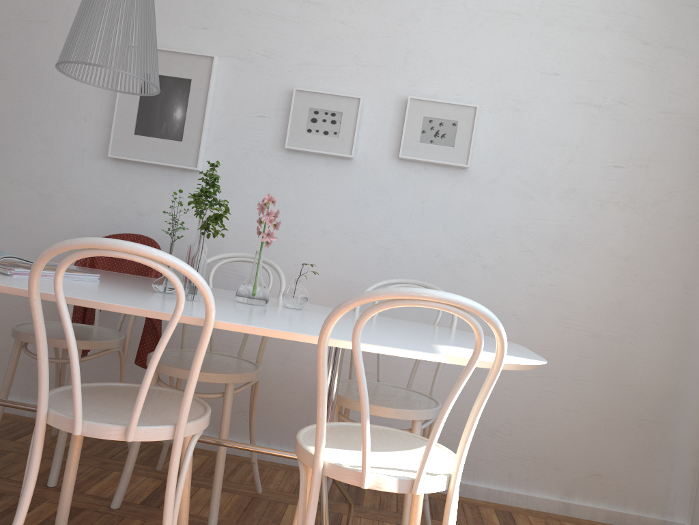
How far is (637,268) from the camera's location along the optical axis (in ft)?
8.67

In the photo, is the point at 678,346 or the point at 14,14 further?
the point at 14,14

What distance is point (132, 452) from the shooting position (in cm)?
208

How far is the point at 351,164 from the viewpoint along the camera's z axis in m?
2.74

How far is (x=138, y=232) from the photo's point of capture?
111 inches

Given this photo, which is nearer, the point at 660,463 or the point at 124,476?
the point at 124,476

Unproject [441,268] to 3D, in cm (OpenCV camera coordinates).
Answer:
(41, -2, 271)

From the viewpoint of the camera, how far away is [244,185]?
2.77 metres

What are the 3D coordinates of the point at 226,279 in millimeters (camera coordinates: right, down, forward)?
(-566, 31, 2781)

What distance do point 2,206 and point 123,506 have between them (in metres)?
1.62

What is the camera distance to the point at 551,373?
8.76 feet

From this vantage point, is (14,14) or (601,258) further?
(14,14)

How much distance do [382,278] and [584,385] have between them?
1.00 metres

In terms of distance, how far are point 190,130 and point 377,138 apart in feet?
2.78

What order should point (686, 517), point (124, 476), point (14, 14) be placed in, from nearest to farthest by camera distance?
point (124, 476) → point (686, 517) → point (14, 14)

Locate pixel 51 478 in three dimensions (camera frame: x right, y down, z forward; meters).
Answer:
(-1.05, 0.72, 2.14)

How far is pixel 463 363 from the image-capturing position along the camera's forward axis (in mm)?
1395

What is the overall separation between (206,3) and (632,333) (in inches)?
95.2

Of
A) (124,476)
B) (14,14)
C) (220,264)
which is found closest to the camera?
(124,476)

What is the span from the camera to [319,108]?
2700 millimetres

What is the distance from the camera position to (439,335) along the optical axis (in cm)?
183

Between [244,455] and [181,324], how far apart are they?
664mm

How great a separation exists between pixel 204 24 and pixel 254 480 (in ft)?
6.67
